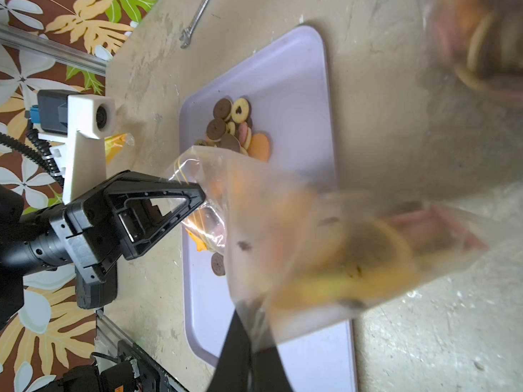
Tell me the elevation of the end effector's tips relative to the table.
The tips are 6.3 inches up.
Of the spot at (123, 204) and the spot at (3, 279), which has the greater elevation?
The spot at (3, 279) is higher.
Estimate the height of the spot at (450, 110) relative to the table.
It's 0.0 inches up.
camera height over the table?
The camera is at 9.1 inches.
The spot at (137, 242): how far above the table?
It's 5.6 inches up.
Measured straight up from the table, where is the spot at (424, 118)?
Its height is 0.0 inches.
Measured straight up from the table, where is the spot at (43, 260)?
It's 7.8 inches up.
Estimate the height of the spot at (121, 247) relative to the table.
It's 6.0 inches up.
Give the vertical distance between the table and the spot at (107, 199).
Its height is 6.5 inches.
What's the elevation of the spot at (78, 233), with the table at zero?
It's 7.3 inches up.
